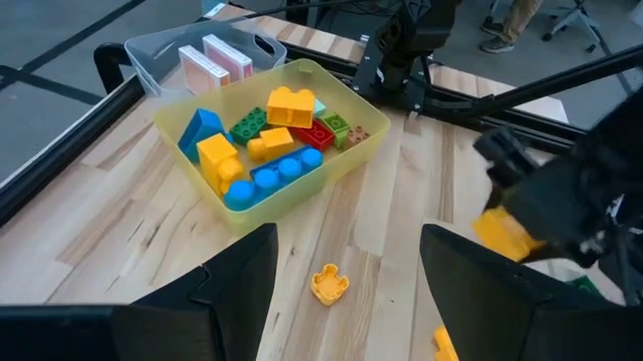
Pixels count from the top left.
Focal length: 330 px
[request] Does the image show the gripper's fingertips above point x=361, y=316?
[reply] Yes.
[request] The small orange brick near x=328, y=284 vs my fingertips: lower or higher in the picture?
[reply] Lower.
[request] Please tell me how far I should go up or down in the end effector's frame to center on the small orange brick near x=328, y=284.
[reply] Down: 6.5 inches.
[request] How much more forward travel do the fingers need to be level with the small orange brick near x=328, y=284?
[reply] 7.7 inches.
